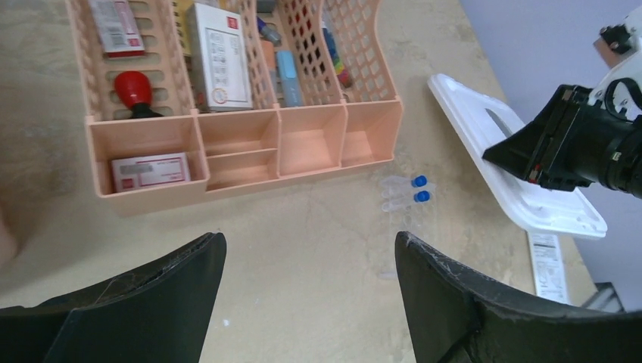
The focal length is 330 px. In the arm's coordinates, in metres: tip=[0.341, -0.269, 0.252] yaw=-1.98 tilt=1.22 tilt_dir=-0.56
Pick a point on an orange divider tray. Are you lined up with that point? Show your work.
Orange divider tray: at (228, 144)
Going straight down, the gripper lands at: (232, 277)
Error right in the picture ≈ -0.022 m
Error up in the picture ≈ 0.147 m
Picture right, in the arm's axes = (cos(yaw), sin(yaw)) = (cos(-1.98), sin(-1.98)) = (-0.398, -0.917)
Picture up, in the arm's axes = (-sin(yaw), cos(yaw)) = (0.917, -0.398)
Move = error right * picture right + error up * picture up = -0.022 * (-0.398, -0.917) + 0.147 * (0.917, -0.398) = (0.144, -0.038) m
Goal = tip + move = (0.341, -0.269) + (0.144, -0.038) = (0.485, -0.307) m
Distance to move = sqrt(0.144^2 + (-0.038)^2) = 0.149 m
Lined up (within 0.02 m)? 0.149 >= 0.02, so no
